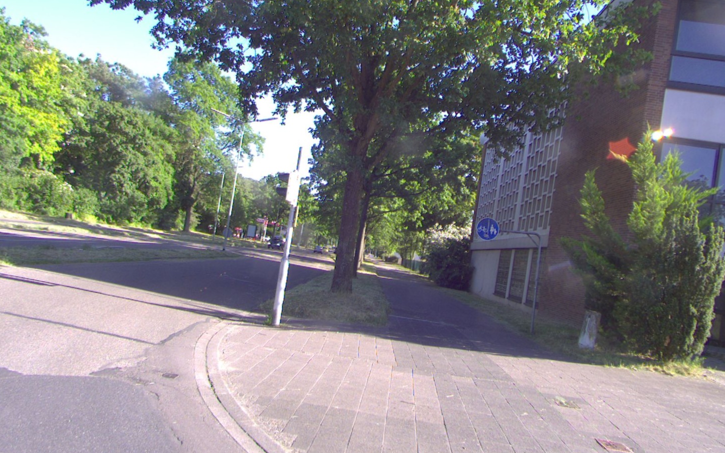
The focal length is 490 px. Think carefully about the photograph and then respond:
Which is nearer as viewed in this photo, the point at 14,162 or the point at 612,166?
the point at 612,166

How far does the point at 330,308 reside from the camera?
11.7 m

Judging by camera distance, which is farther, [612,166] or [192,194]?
[192,194]

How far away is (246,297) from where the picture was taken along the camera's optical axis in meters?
13.7

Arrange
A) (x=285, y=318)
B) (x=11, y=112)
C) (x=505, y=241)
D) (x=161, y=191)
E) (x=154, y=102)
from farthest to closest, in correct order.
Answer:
(x=154, y=102), (x=161, y=191), (x=11, y=112), (x=505, y=241), (x=285, y=318)

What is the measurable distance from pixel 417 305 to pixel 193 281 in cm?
753

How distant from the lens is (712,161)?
1283 centimetres

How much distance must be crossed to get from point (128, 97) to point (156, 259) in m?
56.9

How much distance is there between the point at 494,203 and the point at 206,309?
21874mm

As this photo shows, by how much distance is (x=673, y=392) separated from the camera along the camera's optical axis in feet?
26.7

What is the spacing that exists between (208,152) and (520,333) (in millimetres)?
61548

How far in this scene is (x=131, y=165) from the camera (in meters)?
49.9

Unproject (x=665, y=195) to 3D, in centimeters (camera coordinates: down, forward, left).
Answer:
(-58, 968, -590)

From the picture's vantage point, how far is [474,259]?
32044 mm

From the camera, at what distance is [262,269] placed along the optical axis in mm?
25592

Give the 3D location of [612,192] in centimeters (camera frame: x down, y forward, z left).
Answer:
(-93, 1421, -714)

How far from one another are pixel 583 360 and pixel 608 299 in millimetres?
1937

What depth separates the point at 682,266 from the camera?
9599mm

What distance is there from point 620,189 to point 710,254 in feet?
15.6

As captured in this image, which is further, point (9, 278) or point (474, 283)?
point (474, 283)

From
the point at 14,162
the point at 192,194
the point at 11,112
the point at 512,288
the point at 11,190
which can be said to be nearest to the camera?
the point at 512,288

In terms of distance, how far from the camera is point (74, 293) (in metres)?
9.39

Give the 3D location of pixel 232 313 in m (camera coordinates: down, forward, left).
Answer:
(1.79, 10.46, 2.79)
